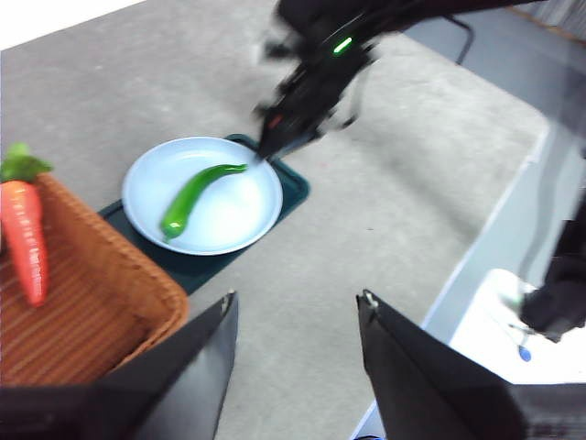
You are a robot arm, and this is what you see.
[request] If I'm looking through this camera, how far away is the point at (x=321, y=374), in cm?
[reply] 46 centimetres.
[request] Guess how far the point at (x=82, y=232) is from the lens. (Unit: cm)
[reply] 46 centimetres.
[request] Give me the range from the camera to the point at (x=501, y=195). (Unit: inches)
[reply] 27 inches.
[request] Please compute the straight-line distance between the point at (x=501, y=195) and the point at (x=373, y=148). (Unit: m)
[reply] 0.22 metres.
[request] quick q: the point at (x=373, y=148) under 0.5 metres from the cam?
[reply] Nope.
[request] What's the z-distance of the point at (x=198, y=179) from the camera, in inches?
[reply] 22 inches.
